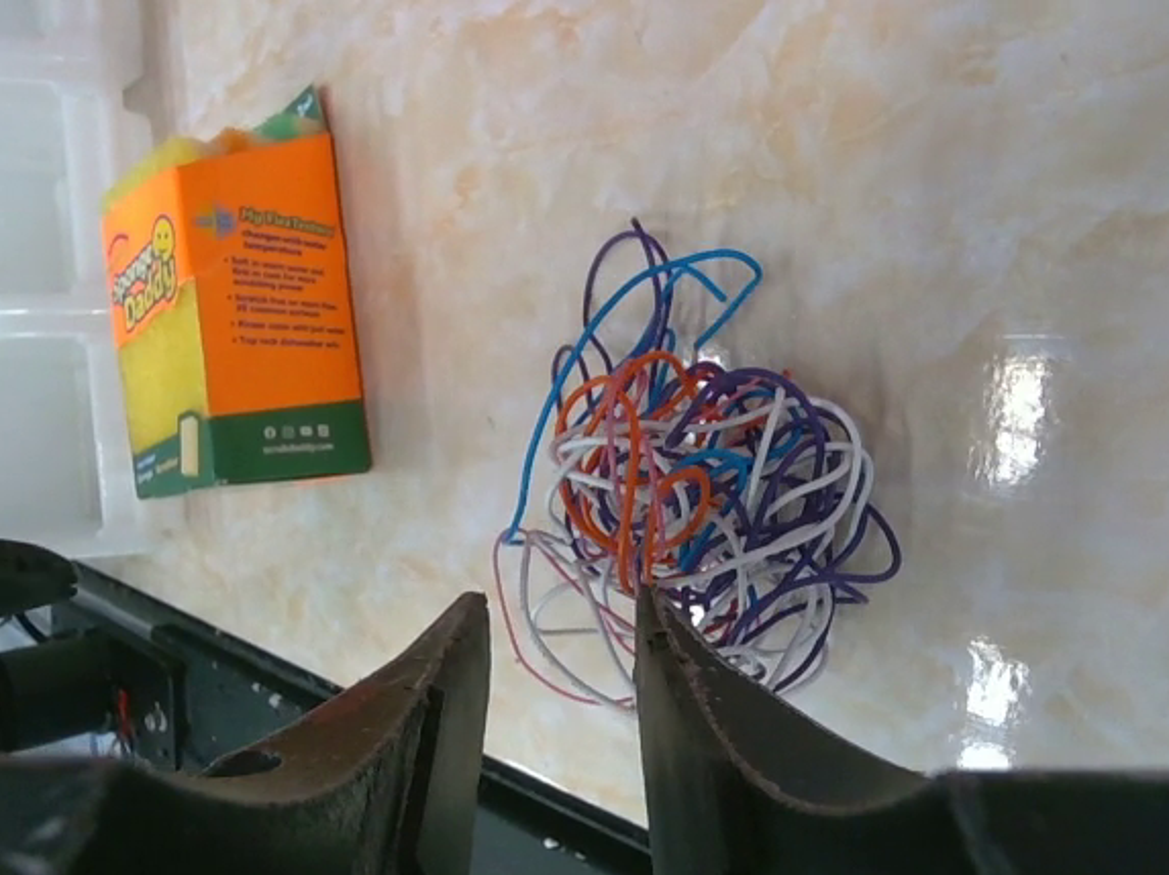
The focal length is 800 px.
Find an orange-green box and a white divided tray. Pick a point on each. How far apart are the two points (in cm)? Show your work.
Orange-green box: pixel (227, 255), depth ≈ 28.2 cm
White divided tray: pixel (33, 127), depth ≈ 41.9 cm
Gap across the image ≈ 19.8 cm
Depth gap = 41.9 - 28.2 = 13.7 cm
Distance = sqrt(gap across the image^2 + depth gap^2) = sqrt(19.8^2 + 13.7^2) = 24.1 cm
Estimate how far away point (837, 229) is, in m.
0.198
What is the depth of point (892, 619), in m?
0.199
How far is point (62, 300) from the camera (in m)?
0.385
